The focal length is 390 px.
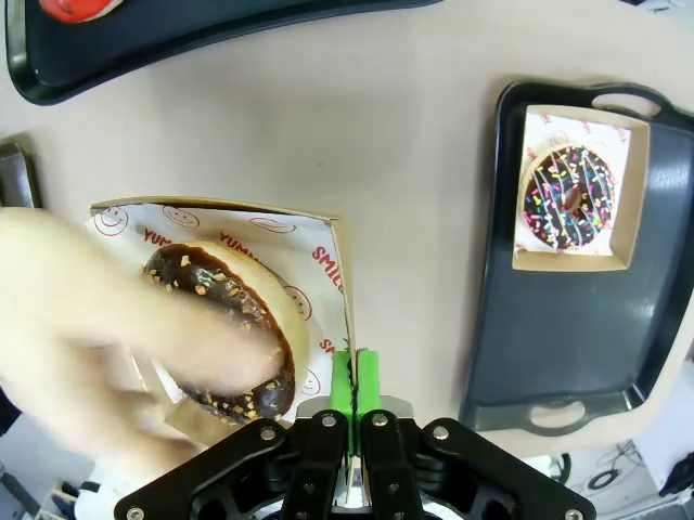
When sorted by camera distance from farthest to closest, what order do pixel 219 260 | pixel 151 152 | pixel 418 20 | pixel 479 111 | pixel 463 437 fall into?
pixel 151 152, pixel 479 111, pixel 418 20, pixel 219 260, pixel 463 437

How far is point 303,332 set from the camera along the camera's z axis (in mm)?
148

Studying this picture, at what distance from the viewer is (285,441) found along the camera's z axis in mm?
96

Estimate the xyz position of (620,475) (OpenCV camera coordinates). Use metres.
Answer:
(1.916, 1.444, 2.005)

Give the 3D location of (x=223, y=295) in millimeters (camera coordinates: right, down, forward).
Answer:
(-45, 9, 136)

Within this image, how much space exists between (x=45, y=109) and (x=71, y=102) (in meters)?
0.045

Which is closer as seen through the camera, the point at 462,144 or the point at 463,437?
the point at 463,437

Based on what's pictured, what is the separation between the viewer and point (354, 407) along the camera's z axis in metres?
0.116

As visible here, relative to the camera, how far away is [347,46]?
29.3 centimetres

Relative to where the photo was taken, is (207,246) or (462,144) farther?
(462,144)

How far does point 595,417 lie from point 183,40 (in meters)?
0.642

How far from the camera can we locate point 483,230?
1.164 ft

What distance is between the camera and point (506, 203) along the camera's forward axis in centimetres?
31.2

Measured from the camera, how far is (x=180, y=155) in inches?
13.34

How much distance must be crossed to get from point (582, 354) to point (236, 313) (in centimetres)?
43.1

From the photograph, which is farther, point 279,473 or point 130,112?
point 130,112

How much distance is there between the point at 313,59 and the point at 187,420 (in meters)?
0.287

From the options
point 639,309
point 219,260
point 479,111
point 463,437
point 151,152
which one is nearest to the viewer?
point 463,437

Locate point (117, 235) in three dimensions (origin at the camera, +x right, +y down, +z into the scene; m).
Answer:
(-0.100, -0.015, 0.151)

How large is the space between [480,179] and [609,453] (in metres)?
2.509

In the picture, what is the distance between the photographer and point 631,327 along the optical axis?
388 mm

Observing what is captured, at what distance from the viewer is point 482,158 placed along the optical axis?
1.070 feet
